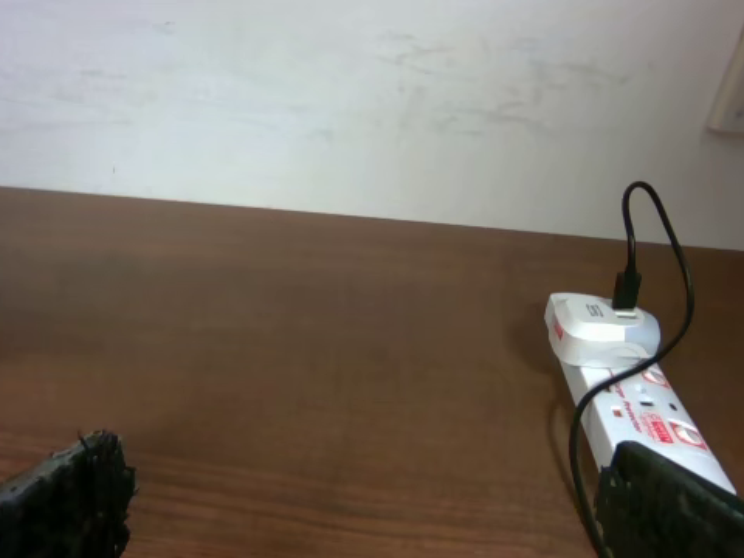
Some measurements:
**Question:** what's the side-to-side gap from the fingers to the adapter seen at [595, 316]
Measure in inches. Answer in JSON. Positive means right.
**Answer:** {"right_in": 6.1}

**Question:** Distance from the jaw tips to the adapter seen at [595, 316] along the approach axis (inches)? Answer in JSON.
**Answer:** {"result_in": 9.2}

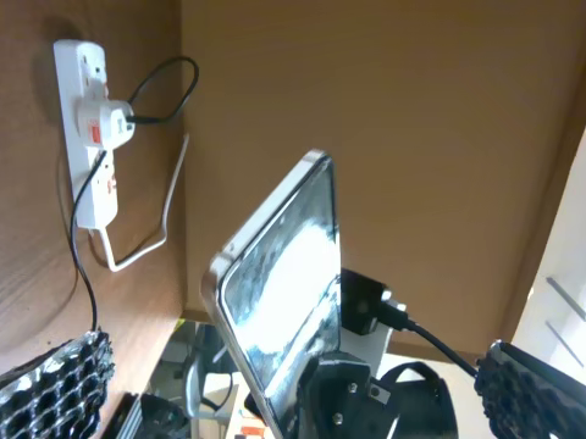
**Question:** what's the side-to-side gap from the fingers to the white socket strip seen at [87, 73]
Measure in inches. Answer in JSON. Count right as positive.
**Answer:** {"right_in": -8.8}

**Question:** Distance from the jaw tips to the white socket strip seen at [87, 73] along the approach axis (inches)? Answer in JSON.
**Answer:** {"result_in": 14.3}

